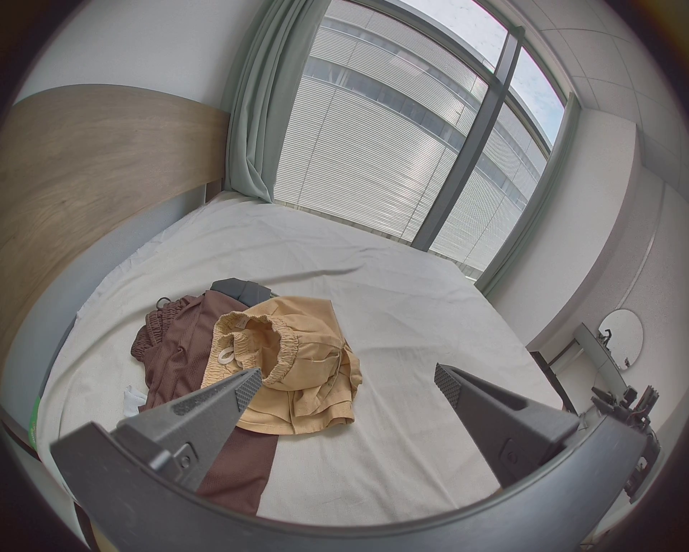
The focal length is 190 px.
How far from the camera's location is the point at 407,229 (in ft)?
4.946

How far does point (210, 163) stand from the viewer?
2.457 feet

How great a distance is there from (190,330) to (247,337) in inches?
4.28

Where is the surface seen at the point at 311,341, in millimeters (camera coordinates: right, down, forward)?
(-51, 102, 278)

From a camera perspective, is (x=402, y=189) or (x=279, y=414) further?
(x=402, y=189)

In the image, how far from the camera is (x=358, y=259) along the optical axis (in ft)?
2.921

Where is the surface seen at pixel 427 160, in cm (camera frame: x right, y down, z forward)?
(63.2, -87.1, 118.3)

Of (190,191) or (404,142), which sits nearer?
(190,191)

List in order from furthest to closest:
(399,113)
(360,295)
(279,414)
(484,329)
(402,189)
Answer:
(402,189)
(399,113)
(484,329)
(360,295)
(279,414)

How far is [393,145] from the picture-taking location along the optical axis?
1090mm

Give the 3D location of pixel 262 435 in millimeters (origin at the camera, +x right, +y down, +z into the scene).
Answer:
(-128, 251, 222)

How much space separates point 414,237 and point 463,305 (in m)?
0.813

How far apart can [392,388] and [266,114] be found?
131.8 centimetres

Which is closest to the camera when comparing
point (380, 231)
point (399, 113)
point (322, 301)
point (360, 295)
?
point (322, 301)

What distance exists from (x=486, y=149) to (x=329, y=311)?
1744mm

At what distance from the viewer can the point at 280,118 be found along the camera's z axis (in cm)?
80.1

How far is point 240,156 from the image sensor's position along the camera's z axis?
32.80 inches

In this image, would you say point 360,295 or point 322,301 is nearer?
point 322,301

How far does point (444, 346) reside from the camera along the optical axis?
0.584 meters

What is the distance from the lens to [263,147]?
878mm

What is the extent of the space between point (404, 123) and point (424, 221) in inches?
31.38

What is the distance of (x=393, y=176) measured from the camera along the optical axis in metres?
1.226

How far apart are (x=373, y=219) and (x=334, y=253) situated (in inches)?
27.99
